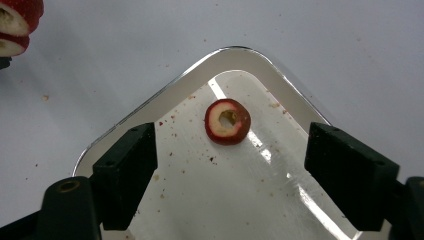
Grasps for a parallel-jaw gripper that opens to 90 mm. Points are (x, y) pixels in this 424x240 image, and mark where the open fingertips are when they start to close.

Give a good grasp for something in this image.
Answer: [[191, 130], [267, 119]]

